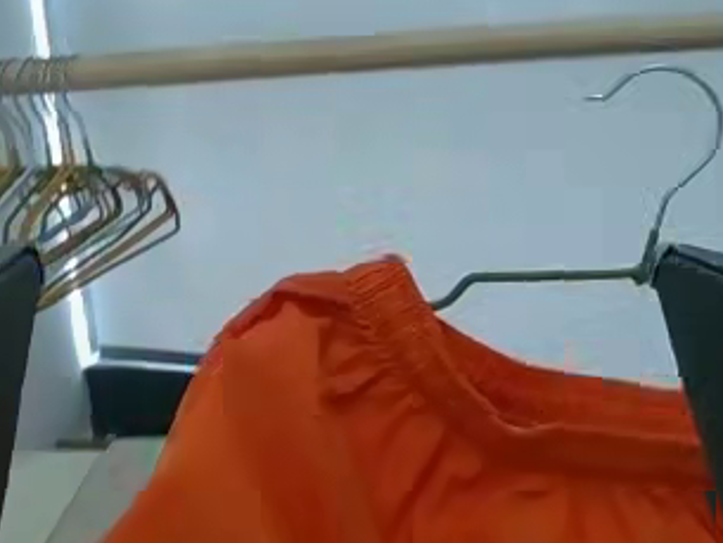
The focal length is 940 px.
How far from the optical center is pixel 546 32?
0.79 m

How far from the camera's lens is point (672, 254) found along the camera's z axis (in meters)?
0.11

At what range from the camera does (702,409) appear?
0.10 metres

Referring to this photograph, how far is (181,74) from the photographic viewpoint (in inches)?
29.54

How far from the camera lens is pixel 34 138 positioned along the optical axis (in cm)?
76.0

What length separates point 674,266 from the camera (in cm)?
11.1

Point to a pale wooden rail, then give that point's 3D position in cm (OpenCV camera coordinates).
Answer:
[496, 41], at (11.0, -19.2, 78.8)
